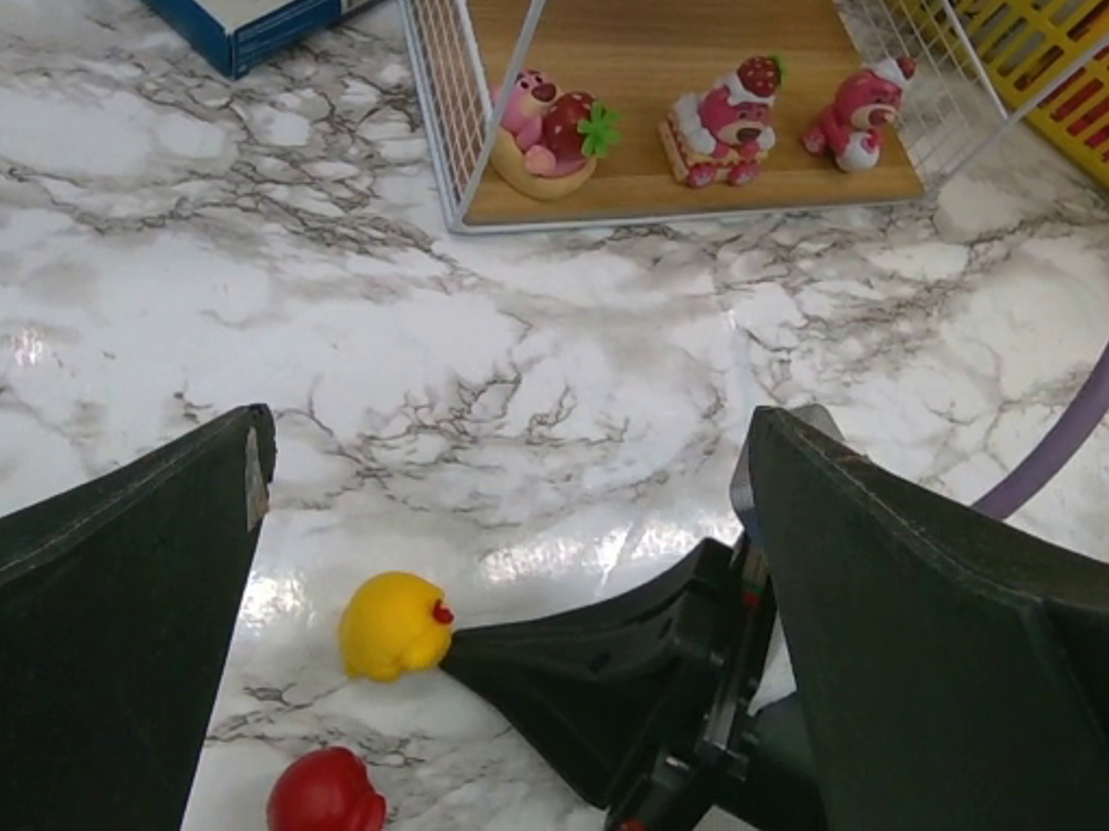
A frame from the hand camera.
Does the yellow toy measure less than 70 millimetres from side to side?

Yes

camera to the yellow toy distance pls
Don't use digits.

Two hundred ninety-two millimetres

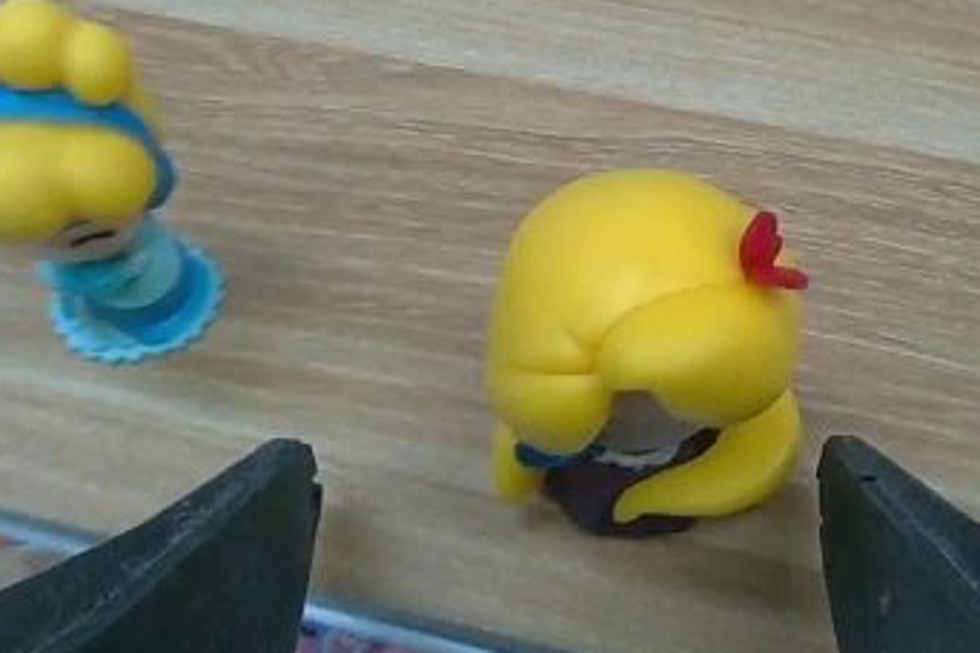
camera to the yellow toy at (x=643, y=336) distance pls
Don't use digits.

One hundred twelve millimetres

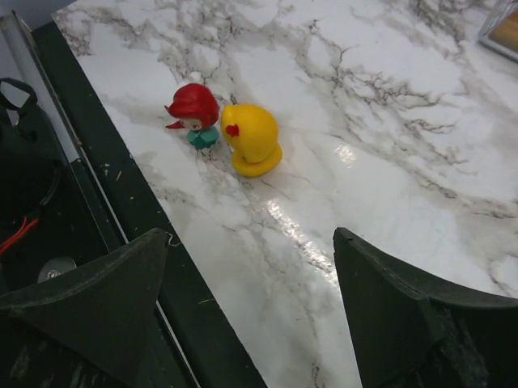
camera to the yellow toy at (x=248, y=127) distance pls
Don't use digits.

Two hundred three millimetres

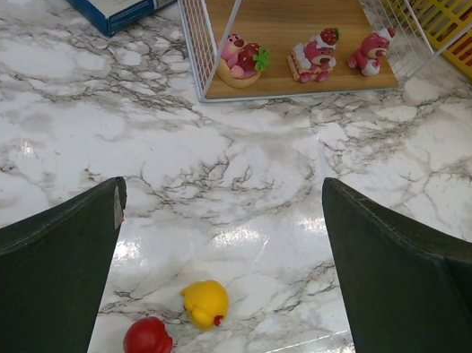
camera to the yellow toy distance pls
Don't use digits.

Two hundred seventy-nine millimetres

